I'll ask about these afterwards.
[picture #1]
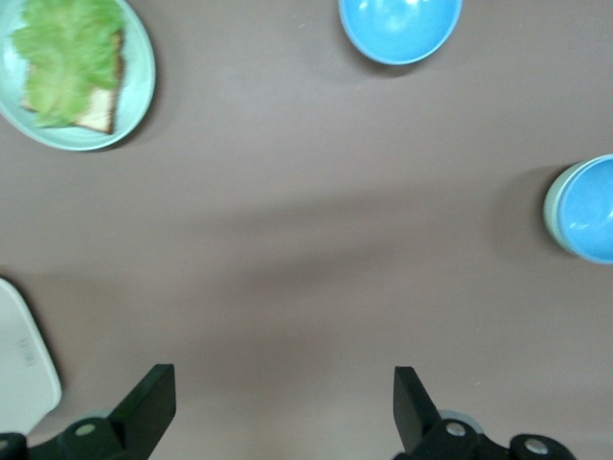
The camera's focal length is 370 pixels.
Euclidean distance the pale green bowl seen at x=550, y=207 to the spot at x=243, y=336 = 18 inches
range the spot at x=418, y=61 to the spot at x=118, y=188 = 17 inches
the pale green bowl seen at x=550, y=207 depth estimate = 19 inches
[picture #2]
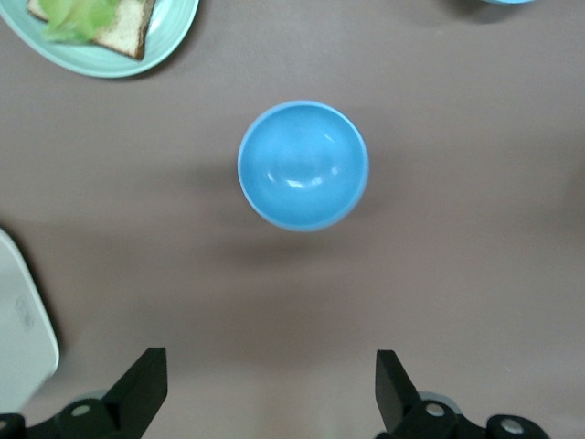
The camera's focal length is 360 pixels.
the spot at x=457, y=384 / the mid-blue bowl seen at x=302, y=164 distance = 17 inches
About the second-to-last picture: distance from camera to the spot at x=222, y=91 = 19 inches
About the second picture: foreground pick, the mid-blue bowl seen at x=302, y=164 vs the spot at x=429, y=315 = The mid-blue bowl seen at x=302, y=164
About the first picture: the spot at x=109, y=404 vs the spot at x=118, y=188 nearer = The spot at x=118, y=188
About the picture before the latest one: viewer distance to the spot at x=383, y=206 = 20 inches
